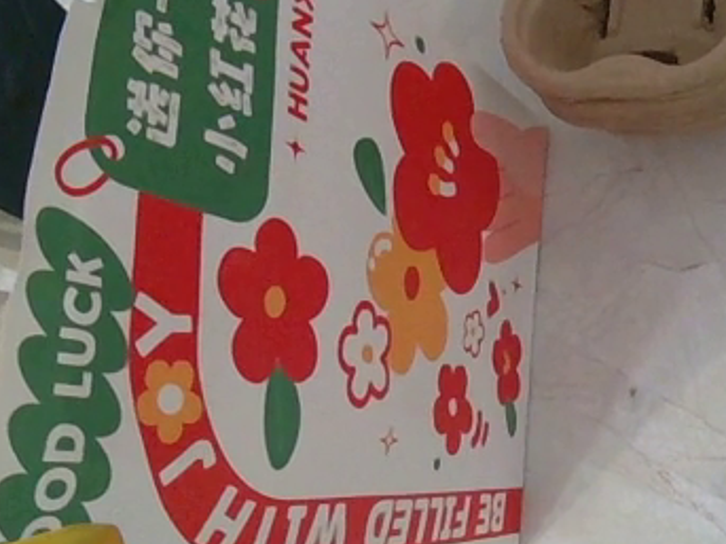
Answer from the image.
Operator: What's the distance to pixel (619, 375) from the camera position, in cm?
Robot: It's about 36.6 cm away.
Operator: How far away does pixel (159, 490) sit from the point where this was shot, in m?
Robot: That's 0.205 m.
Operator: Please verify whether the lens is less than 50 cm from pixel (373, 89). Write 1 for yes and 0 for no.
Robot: 1
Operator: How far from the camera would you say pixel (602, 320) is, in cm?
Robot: About 37.6 cm.
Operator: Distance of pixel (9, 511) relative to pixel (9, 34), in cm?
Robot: Around 13.2 cm.
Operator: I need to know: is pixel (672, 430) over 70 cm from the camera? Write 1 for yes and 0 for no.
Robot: 0
